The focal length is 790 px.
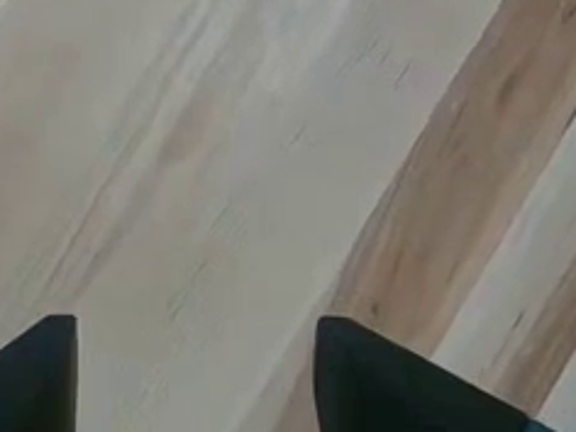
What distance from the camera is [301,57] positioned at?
0.265 m

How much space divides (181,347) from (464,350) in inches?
3.84

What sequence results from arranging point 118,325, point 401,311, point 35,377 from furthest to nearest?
point 401,311, point 118,325, point 35,377

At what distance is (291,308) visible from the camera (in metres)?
0.264

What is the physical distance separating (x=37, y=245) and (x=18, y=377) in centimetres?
16.5

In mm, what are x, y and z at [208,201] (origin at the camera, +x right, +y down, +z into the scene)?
(-26, -5, 255)

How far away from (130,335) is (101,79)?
0.082 meters

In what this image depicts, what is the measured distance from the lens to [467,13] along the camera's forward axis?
0.283 metres

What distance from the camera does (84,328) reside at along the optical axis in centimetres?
24.2

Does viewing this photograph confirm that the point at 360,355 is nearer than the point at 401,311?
Yes

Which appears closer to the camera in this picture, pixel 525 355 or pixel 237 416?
pixel 237 416

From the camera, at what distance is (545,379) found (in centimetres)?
29.3

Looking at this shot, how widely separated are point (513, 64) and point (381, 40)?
48 millimetres

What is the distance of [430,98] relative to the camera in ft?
0.915

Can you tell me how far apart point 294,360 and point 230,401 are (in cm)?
2.5

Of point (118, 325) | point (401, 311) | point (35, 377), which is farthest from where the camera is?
point (401, 311)

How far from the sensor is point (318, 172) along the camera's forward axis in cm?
26.6

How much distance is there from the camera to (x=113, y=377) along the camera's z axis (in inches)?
9.64

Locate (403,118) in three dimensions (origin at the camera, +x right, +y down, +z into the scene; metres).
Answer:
(0.037, -0.033, 0.276)

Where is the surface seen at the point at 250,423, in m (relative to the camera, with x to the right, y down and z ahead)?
(-0.013, 0.068, 0.259)

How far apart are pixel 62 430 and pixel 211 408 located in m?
0.172

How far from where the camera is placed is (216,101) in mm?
255

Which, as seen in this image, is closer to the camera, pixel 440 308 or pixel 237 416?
pixel 237 416
